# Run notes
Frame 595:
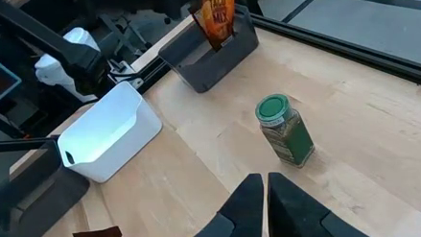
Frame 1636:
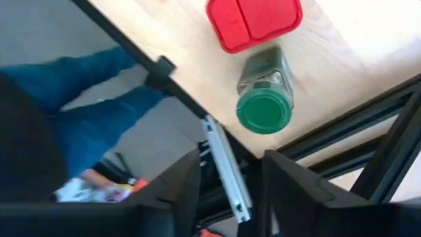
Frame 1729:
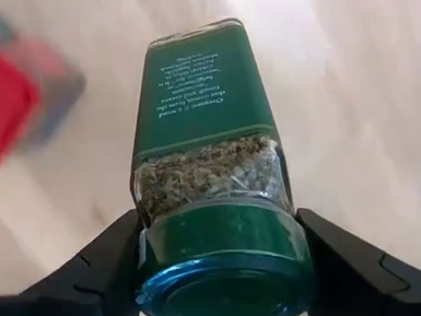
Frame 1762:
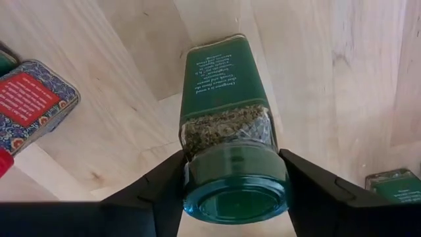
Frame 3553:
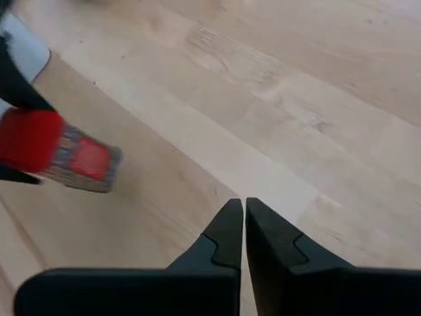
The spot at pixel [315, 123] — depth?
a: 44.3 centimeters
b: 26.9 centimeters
b
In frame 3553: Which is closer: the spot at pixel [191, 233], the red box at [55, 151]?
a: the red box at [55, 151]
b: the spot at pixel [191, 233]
a
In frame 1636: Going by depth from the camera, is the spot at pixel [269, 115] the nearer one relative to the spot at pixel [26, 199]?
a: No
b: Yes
b
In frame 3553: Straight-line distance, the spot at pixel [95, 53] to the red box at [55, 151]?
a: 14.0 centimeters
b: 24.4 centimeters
b
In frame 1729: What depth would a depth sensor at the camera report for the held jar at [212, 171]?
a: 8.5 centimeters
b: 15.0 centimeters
a
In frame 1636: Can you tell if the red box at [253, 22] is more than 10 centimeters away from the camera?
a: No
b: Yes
b
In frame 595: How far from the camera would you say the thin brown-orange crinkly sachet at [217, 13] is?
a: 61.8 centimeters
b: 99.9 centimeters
a
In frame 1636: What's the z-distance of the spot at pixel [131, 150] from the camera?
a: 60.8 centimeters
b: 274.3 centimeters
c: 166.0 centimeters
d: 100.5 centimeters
c
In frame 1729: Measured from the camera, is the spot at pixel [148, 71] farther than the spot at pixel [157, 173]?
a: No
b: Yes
b
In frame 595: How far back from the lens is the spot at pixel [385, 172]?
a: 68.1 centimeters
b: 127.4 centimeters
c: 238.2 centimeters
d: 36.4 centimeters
d
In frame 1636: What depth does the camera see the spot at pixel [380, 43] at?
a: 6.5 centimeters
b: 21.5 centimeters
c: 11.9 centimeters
b
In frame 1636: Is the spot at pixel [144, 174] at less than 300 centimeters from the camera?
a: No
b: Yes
b
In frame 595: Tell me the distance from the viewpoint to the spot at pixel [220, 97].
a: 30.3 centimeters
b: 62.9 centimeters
b
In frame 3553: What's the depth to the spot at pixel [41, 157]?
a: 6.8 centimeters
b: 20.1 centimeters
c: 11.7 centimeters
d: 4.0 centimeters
b
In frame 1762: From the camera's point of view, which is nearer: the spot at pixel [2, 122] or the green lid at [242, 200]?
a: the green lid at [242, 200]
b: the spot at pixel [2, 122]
a
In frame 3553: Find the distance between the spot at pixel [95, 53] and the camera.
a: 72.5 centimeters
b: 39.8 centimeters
b
